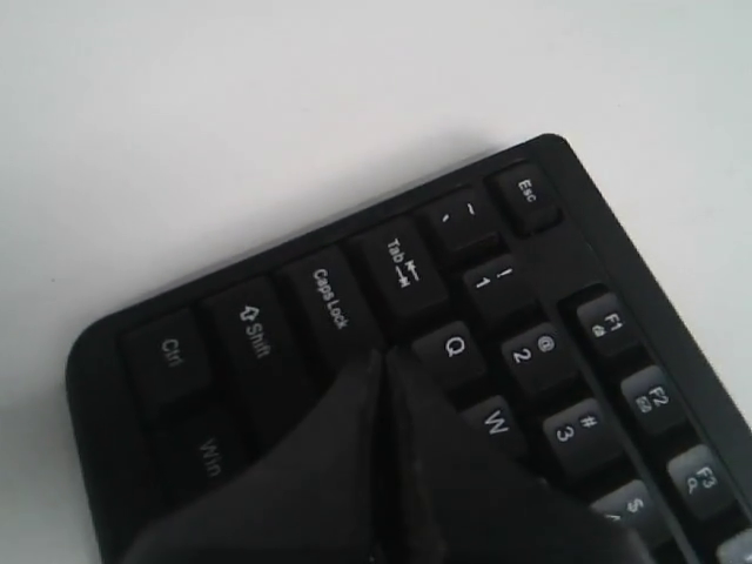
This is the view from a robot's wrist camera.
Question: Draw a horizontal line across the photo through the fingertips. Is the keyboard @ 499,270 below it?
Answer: No.

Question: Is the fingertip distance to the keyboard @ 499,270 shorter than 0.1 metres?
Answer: Yes.

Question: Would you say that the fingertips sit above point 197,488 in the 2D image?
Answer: Yes.

